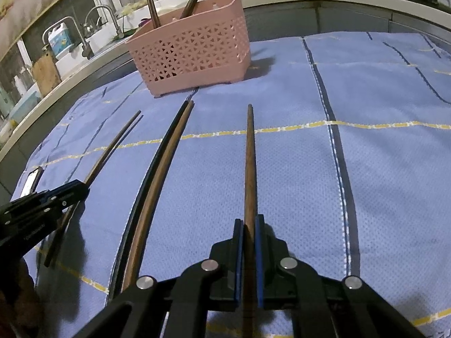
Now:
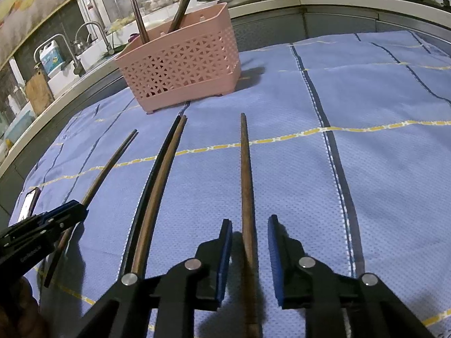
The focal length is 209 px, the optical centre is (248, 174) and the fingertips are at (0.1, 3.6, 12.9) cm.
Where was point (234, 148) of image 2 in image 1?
[240, 135]
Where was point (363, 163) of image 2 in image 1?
[366, 158]
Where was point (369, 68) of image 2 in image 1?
[379, 67]
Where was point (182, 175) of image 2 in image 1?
[186, 157]
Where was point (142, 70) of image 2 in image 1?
[153, 54]
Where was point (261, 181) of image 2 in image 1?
[264, 167]
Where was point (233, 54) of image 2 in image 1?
[244, 43]
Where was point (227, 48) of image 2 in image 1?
[238, 36]
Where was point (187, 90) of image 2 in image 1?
[196, 76]
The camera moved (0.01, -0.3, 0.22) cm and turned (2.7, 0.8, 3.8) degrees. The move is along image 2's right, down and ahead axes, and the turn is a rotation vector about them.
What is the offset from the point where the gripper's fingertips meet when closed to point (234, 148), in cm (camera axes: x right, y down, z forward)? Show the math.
In image 1: (240, 135)
Lens distortion: small
Without the rotation = (240, 135) rotated by (-2.7, -0.8, -3.8) degrees = (235, 146)
Disparity in y = 146 - 148 = -2 px, too small to triangulate
Depth by eye: about 18.3 cm
Right of the camera = (x - centre x) * depth / focal length = (234 - 248) * 18.3 / 209 = -1.2 cm
Down from the camera = (y - centre y) * depth / focal length = (148 - 174) * 18.3 / 209 = -2.3 cm
Offset = (right, down, depth) - fingertips = (-1.2, -2.3, 18.3) - (0.1, 3.6, 12.9) = (-1.3, -5.9, 5.4) cm
Is that point where the fingertips would close? no
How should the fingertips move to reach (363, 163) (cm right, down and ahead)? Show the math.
In image 1: (366, 158)
Lens distortion: too large to triangulate
Depth by eye: about 13.6 cm
Right of the camera: about 8.3 cm
Down from the camera: about -0.8 cm
Offset = (right, down, depth) - fingertips = (8.3, -0.8, 13.6) - (0.1, 3.6, 12.9) = (8.2, -4.4, 0.7) cm
Is that point where the fingertips would close? no
